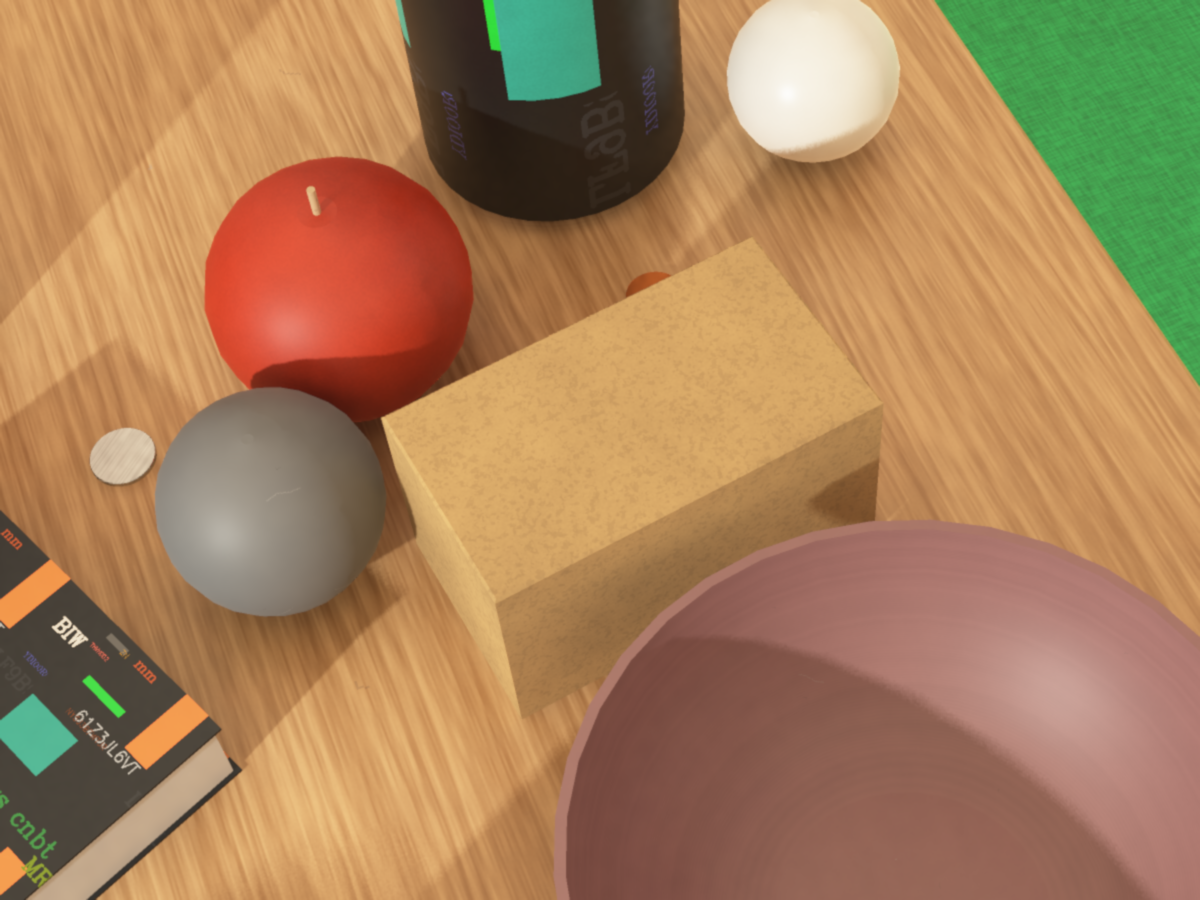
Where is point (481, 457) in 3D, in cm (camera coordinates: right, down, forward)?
(-3.2, 0.2, 57.7)

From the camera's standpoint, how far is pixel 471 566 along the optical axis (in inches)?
22.08

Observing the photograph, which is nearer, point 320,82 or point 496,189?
point 496,189

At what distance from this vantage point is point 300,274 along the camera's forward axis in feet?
2.017

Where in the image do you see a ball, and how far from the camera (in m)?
(813, 77), 0.673 m

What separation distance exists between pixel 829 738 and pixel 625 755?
65 mm

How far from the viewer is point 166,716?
1.932 feet

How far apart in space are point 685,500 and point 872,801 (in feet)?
0.331

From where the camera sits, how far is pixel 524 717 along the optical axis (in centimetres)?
61.1

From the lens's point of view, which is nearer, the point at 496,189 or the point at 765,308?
the point at 765,308

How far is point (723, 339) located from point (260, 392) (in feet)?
0.439

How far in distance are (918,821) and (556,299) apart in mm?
214

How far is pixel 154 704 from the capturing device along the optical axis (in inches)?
23.28

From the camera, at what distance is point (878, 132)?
0.723m

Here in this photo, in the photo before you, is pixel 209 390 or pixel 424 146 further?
pixel 424 146

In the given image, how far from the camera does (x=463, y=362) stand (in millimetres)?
682

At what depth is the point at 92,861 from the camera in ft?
1.903

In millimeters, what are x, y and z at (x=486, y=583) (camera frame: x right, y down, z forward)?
(-30, 35, 556)
